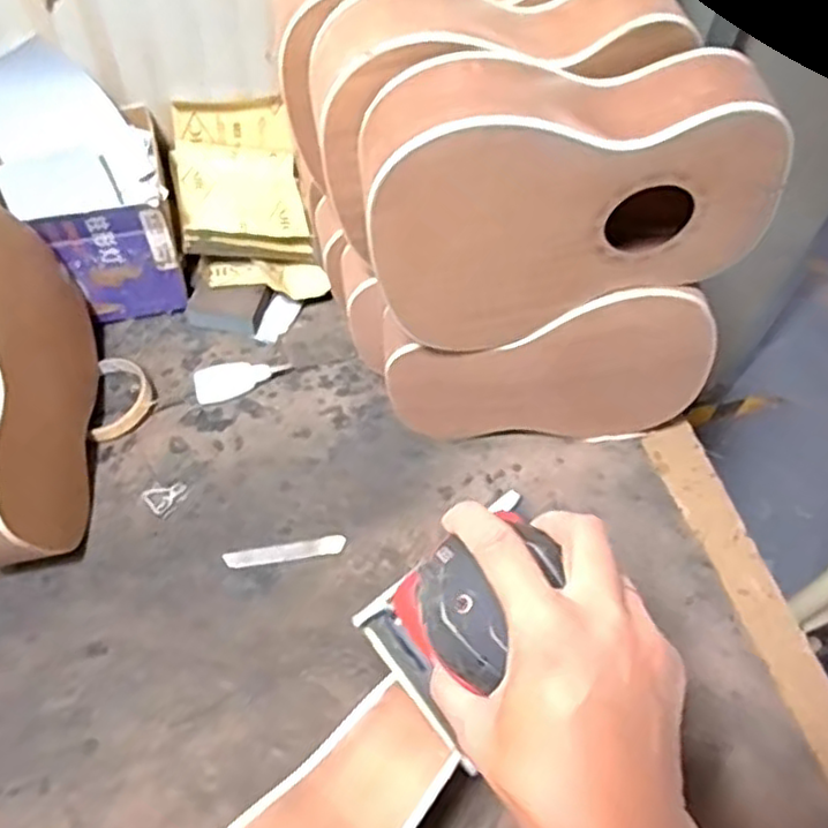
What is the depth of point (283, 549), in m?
0.664
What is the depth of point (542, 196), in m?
0.488
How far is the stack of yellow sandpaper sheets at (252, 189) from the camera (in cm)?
79.7
